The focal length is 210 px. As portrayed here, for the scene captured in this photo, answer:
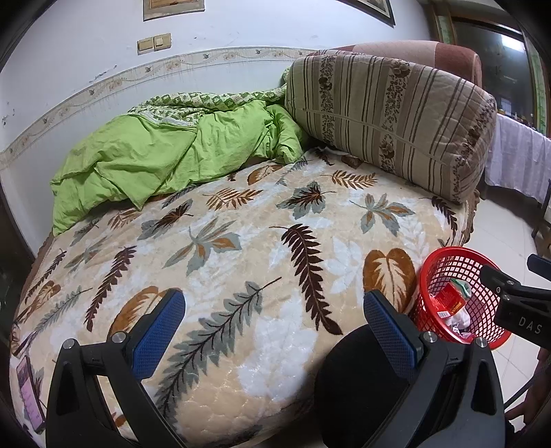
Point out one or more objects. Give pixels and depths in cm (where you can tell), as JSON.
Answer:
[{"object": "leaf-patterned bed cover", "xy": [241, 248], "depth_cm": 37.8}, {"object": "crumpled green quilt", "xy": [165, 155], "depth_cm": 61.1}, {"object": "phone", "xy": [29, 393]}]

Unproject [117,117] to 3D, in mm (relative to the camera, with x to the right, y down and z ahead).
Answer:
(-634, -455, 589)

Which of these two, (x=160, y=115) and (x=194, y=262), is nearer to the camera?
(x=194, y=262)

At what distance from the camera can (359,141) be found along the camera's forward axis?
24.39 inches

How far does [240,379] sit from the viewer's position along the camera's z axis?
0.618 ft

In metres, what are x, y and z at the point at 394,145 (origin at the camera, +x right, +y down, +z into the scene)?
(0.345, -0.243, 0.503)

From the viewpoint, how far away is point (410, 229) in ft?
1.169

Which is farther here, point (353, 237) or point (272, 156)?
point (272, 156)

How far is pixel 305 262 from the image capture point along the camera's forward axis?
1.058 feet

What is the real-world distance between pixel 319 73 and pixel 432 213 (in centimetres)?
58.3

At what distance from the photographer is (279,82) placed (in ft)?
3.316

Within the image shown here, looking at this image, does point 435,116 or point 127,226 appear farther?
point 127,226

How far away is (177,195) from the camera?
0.628 metres

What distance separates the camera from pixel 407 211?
1.329 ft

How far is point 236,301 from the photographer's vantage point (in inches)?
10.82

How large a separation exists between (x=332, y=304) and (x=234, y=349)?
13.6 centimetres

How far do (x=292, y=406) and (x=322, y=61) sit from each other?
87.4cm

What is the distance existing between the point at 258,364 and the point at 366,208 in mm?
373
